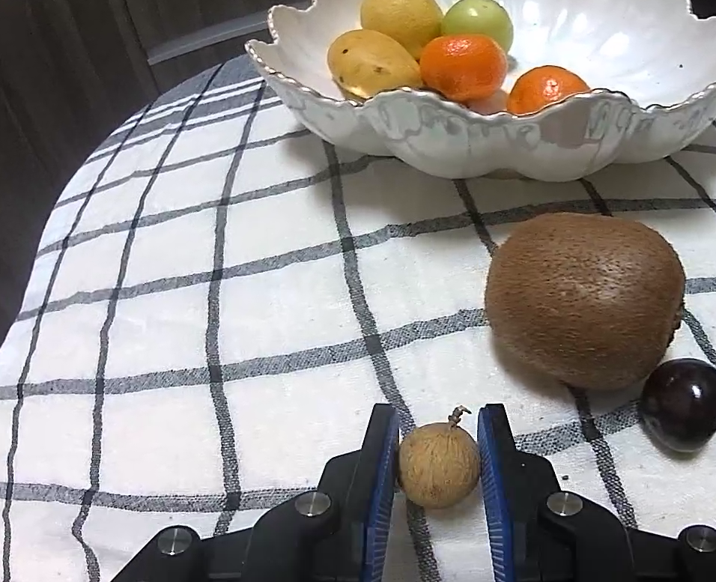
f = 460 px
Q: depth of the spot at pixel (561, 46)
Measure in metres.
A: 0.282
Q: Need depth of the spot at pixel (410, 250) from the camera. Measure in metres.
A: 0.192
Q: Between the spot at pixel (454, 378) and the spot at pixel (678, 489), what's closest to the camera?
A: spot at pixel (678, 489)
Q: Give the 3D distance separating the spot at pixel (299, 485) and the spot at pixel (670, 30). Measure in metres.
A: 0.336
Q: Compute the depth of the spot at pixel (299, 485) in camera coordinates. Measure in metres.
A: 0.137
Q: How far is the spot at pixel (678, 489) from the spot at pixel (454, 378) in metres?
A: 0.083
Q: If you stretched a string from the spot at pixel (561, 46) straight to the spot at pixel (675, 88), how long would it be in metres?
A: 0.101
